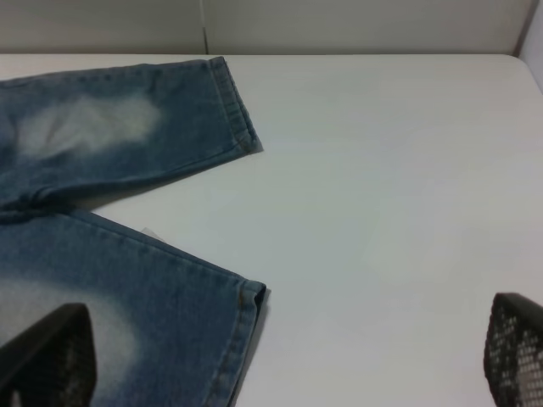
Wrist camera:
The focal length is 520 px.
### Work out which of point (197, 117) and point (457, 348) is closer to the camera.
point (457, 348)

### Can you tell if point (38, 187) is closer to the camera than point (512, 319)? True or false?
False

### Check whether the distance from the camera to point (511, 359) exceeds 2 inches. True or false?
True

### So how far away from us is point (37, 181) in this picture in inches? Number only.
19.8

### Say the depth of point (269, 262). Report lengths in inches. Number only.
18.0

### Please compute the straight-line distance between point (38, 187) and point (511, 359). Report lengths in inches. Number only.
18.7

